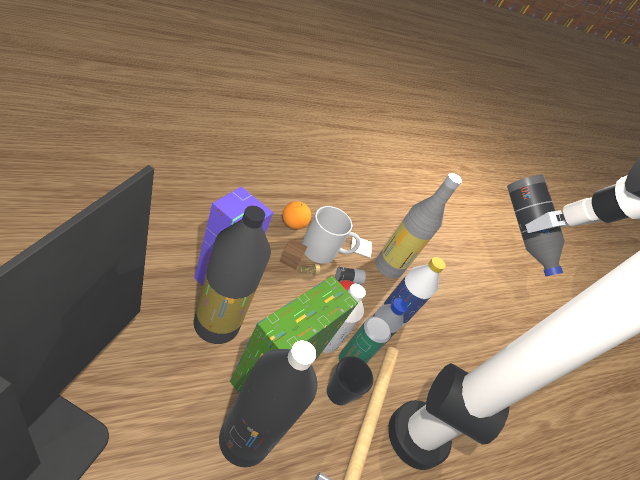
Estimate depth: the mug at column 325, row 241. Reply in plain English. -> 0.985 m or so.
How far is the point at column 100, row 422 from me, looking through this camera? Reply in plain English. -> Roughly 0.671 m.
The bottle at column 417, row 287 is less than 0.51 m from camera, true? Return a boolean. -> false
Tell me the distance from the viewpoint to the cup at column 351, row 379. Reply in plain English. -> It's roughly 0.846 m from the lens.
